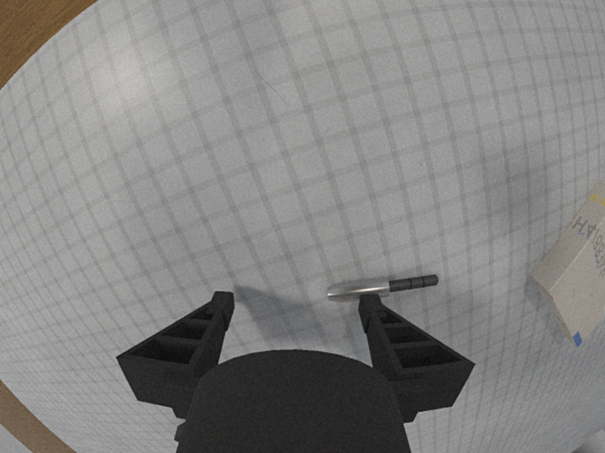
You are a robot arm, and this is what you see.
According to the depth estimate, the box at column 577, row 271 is 137 mm from the camera.
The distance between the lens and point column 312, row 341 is 173 mm.
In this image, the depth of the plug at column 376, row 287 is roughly 148 mm.
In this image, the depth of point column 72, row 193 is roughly 134 mm.
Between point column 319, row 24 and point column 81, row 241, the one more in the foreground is point column 319, row 24.
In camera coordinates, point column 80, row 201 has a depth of 136 mm.
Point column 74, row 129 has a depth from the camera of 121 mm.
